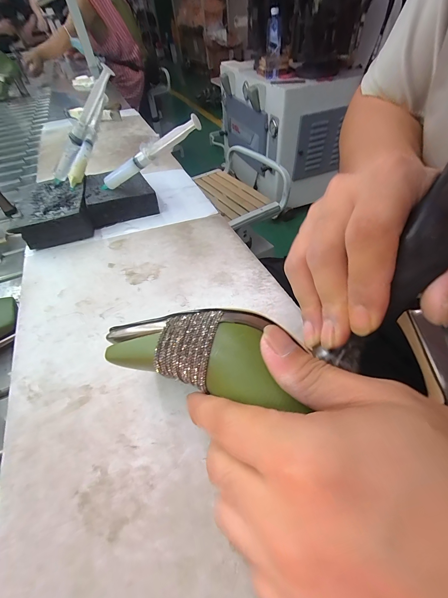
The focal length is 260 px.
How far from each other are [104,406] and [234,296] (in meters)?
0.144

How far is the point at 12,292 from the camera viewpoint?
360 mm

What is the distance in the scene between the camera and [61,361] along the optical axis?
0.223 metres

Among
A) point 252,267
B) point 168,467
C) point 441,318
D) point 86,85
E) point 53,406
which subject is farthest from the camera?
point 86,85

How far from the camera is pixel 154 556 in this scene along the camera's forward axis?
0.141 metres

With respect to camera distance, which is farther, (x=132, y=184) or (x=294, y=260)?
(x=132, y=184)

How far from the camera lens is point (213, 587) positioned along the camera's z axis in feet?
0.436

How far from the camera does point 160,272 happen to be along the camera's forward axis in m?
0.289

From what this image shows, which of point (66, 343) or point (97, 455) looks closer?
point (97, 455)

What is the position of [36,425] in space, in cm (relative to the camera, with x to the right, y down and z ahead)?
(-13.4, 9.0, 18.9)

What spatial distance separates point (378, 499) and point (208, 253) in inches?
10.38

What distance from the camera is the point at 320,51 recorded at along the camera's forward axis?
1.119 metres

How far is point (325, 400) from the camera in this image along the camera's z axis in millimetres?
113

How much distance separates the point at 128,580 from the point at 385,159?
255 millimetres

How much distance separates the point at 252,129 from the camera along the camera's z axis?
147.1 centimetres

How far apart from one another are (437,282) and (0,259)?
0.538 metres

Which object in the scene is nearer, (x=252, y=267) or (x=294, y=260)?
(x=294, y=260)

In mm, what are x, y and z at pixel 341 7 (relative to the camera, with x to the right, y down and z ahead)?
(454, -1129, 1023)

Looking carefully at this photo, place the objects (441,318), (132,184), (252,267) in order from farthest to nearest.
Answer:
(132,184) > (252,267) > (441,318)

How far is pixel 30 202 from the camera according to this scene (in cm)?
34.6

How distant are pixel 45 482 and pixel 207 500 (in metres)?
0.102

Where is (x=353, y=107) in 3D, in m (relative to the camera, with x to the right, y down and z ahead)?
(0.160, -0.236, 0.326)

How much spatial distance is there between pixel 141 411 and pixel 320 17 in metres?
1.409
